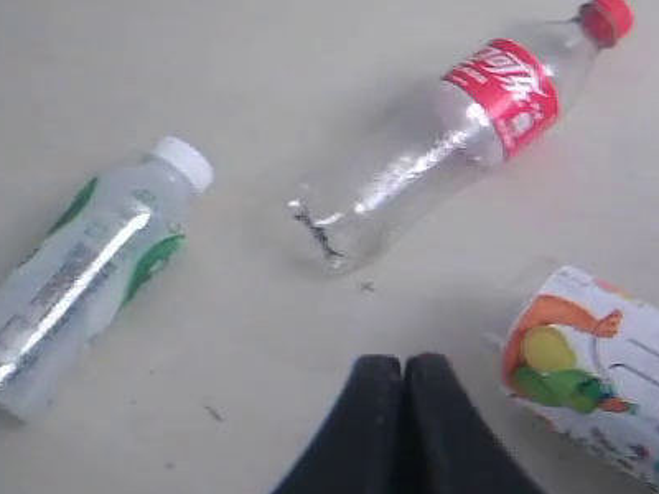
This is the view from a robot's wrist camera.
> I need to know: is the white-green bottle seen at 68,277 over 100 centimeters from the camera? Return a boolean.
false
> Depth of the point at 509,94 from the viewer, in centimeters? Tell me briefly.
The point at 509,94 appears at a camera distance of 44.4 centimeters.
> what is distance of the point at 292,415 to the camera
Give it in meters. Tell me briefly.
Along the camera's viewing axis, the point at 292,415 is 0.426 meters out.
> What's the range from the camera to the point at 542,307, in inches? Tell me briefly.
From the viewpoint of this photo, the point at 542,307 is 13.7 inches away.
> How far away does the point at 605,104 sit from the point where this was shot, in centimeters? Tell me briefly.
Looking through the camera, the point at 605,104 is about 48.8 centimeters away.
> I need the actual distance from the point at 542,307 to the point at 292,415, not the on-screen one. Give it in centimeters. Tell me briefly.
The straight-line distance between the point at 542,307 and the point at 292,415 is 14.8 centimeters.
